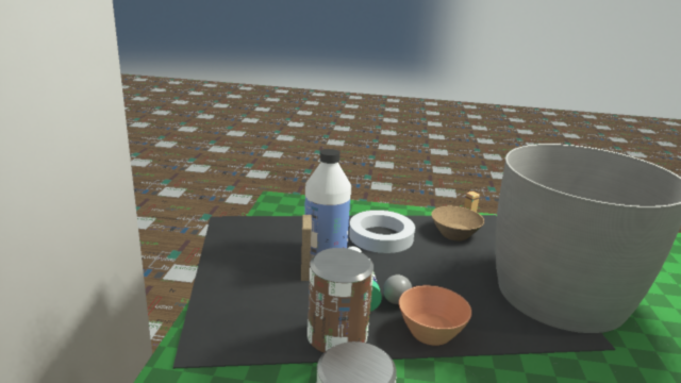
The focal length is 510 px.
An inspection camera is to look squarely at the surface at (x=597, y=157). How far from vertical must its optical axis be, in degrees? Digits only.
90

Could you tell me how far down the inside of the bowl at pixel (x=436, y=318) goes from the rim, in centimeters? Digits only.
3.3

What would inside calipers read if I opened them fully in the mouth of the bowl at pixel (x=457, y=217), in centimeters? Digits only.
8.8

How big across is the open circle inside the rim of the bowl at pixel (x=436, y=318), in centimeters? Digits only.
8.7

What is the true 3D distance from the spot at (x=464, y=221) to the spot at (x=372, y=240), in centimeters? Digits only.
19.8

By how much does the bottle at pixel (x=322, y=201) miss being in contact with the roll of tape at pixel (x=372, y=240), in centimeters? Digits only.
2.8

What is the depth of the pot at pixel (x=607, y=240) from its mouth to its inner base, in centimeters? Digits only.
19.1

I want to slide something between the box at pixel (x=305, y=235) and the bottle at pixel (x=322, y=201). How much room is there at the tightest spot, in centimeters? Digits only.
0.8

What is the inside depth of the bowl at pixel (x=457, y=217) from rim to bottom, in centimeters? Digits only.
2.7

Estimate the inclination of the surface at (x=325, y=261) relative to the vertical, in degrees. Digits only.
90

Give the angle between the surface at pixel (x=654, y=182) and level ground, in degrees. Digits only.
90

